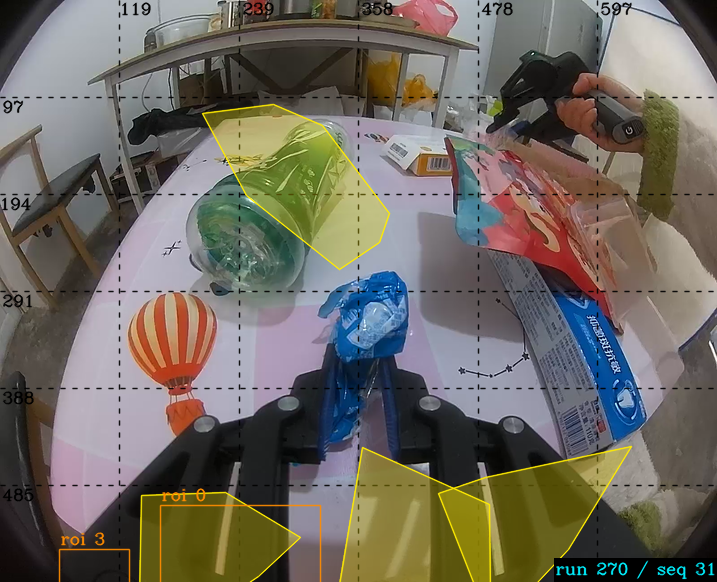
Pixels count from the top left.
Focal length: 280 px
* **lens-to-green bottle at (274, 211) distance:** 12.3 centimeters.
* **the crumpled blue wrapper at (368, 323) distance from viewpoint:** 11.1 centimeters.
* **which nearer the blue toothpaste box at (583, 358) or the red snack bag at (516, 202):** The blue toothpaste box.
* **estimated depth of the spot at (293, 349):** 14.0 centimeters.
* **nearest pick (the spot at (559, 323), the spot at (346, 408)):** The spot at (346, 408).
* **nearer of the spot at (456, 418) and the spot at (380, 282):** The spot at (456, 418).
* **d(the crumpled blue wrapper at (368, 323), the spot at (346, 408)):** 3.6 centimeters.
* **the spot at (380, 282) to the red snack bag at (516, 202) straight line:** 10.1 centimeters.
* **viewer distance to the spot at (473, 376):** 13.6 centimeters.
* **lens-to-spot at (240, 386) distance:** 12.1 centimeters.
